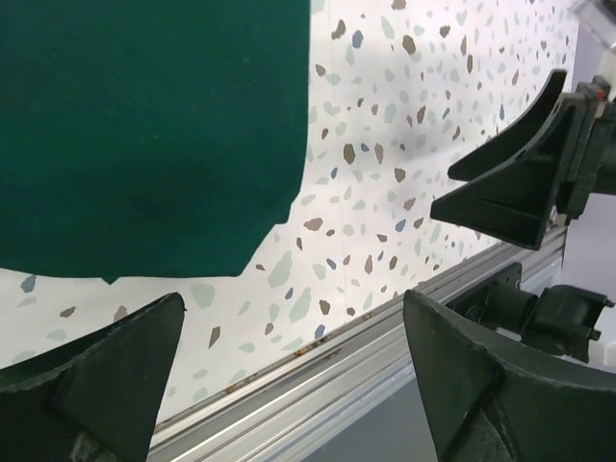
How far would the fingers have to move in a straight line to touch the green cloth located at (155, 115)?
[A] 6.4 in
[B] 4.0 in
[A] 6.4 in
